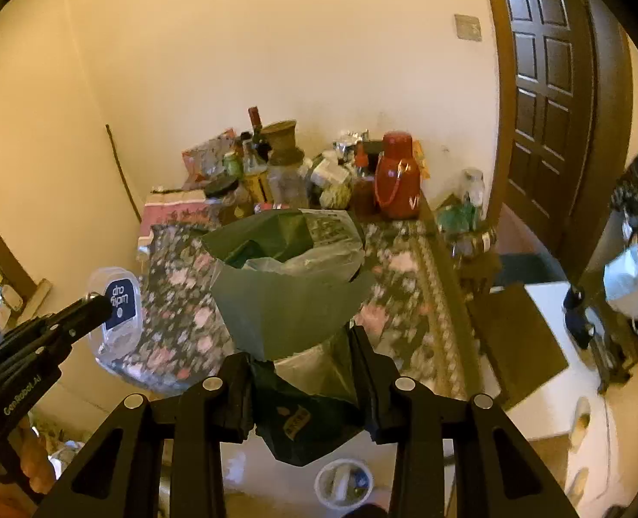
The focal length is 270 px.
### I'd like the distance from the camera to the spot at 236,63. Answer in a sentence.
That's 63.6 cm.

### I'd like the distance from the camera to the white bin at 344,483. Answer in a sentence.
That's 62.2 cm.

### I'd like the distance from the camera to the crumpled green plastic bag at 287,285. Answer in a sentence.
That's 7.3 cm.

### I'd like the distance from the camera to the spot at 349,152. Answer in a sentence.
That's 77.2 cm.

